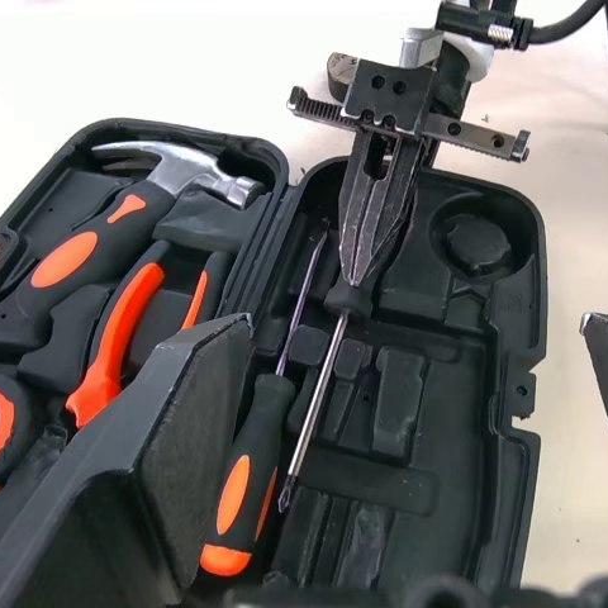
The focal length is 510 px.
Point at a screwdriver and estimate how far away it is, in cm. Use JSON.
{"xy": [250, 474], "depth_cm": 19.5}
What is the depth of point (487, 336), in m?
0.23
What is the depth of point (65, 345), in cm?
21.9
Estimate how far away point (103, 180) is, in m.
0.26
